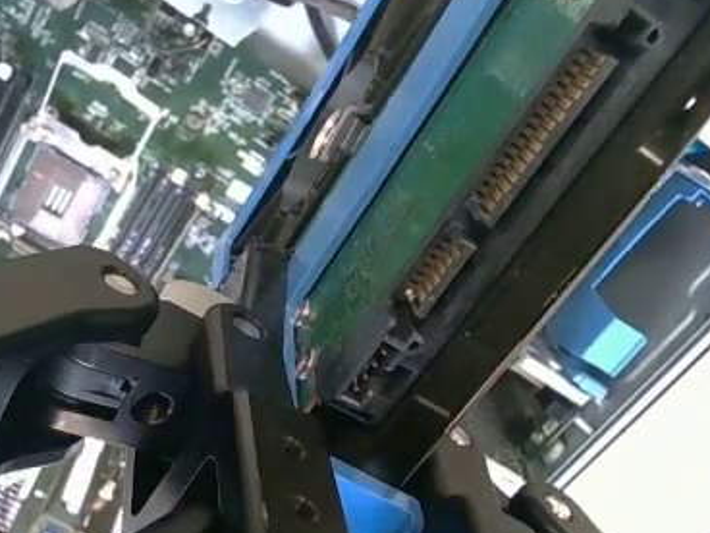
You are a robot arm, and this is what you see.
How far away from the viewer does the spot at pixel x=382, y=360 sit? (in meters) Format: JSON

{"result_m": 0.116}

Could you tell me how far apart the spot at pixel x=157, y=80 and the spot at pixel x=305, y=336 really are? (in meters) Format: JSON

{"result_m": 0.380}

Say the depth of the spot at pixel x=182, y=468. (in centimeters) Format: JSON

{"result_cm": 9.7}

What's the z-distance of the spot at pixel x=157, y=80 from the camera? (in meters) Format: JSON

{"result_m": 0.470}

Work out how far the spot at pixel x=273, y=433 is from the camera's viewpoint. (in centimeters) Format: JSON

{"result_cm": 9.1}

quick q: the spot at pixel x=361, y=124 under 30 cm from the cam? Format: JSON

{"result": true}

